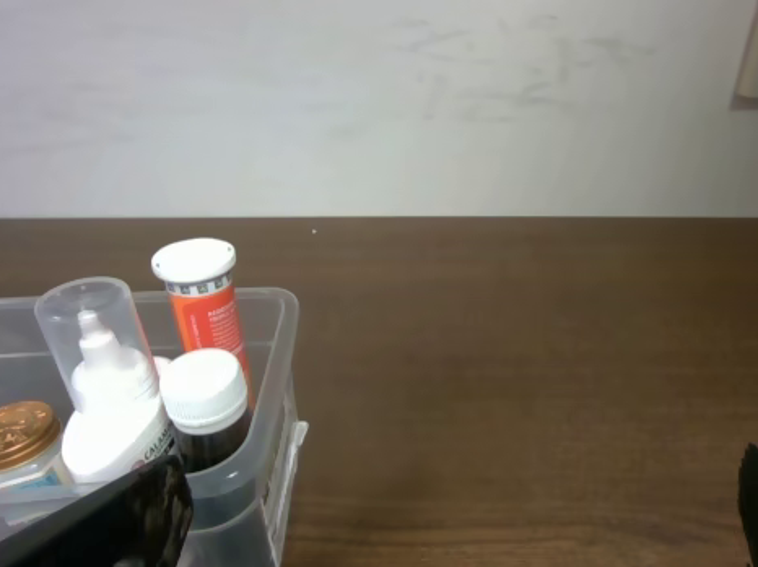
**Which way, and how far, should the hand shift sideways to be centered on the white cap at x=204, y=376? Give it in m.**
0.093 m to the left, approximately.

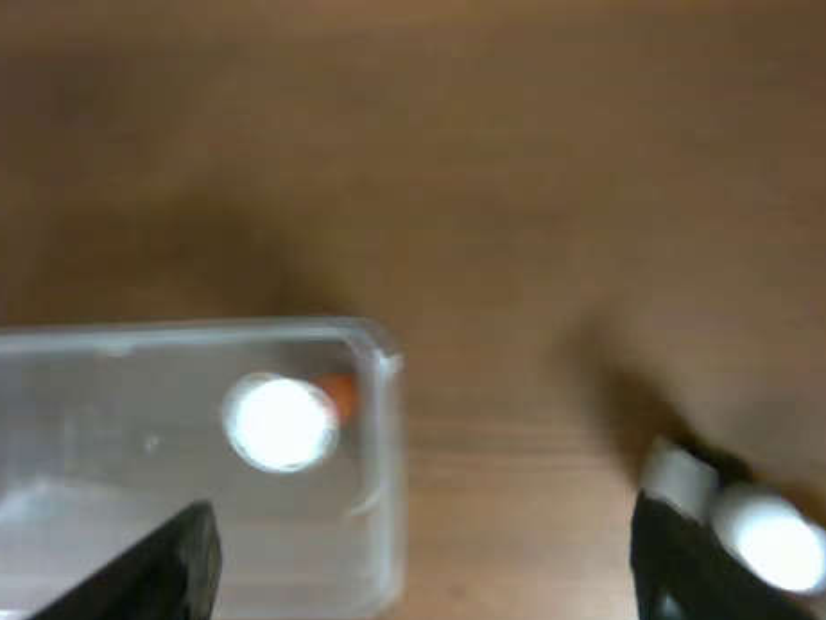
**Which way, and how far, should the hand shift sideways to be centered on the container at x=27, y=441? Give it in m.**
0.244 m to the left, approximately.

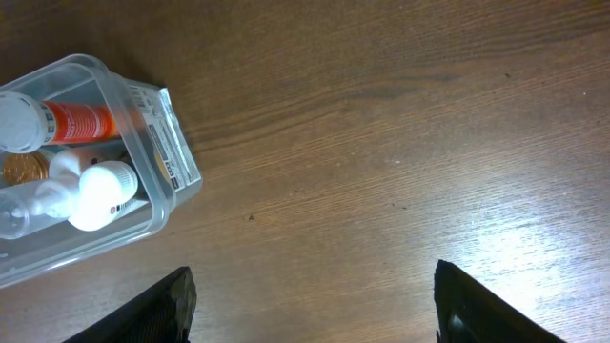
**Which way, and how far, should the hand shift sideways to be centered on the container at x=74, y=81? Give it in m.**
0.165 m to the left, approximately.

